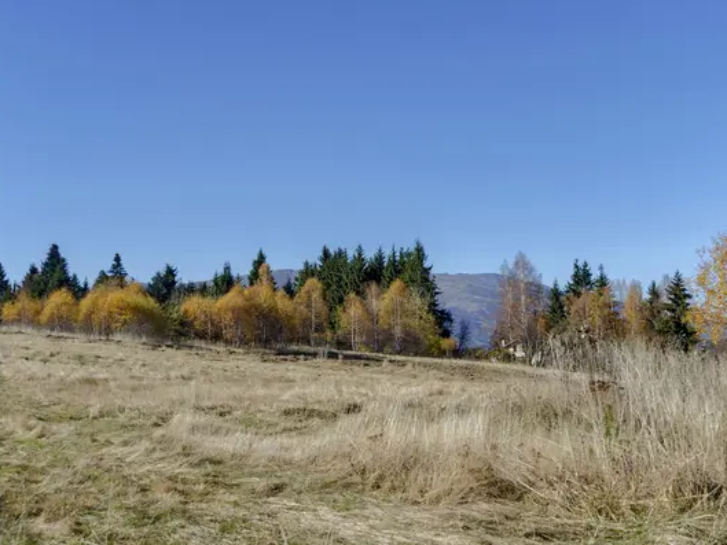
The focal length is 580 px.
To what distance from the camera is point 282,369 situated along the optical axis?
3183 cm

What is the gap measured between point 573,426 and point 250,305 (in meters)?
63.5

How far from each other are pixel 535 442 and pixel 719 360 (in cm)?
372

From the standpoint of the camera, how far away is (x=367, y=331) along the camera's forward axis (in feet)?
231

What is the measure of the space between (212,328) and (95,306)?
45.9 ft

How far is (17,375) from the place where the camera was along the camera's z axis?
54.6 feet

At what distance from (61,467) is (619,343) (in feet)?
23.1

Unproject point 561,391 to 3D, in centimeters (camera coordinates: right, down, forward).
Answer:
(237, 144, 697)

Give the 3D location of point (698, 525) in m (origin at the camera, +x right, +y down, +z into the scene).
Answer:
(2.23, 1.69, 3.90)

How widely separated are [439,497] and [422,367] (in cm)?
3709

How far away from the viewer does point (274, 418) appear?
463 inches

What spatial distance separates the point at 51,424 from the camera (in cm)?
896

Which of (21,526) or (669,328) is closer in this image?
(21,526)

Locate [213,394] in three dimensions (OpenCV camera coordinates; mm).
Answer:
(-3971, 3245, 15193)

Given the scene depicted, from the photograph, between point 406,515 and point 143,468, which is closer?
point 406,515

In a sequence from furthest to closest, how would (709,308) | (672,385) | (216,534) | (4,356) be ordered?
1. (709,308)
2. (4,356)
3. (672,385)
4. (216,534)

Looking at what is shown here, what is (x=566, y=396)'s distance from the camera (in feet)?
22.4

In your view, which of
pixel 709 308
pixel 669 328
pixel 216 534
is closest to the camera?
pixel 216 534

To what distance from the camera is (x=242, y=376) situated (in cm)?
2476

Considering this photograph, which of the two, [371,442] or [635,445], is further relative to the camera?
[371,442]

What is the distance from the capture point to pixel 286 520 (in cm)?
436

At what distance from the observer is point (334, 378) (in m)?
27.6

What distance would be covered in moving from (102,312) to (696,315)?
57.6 meters
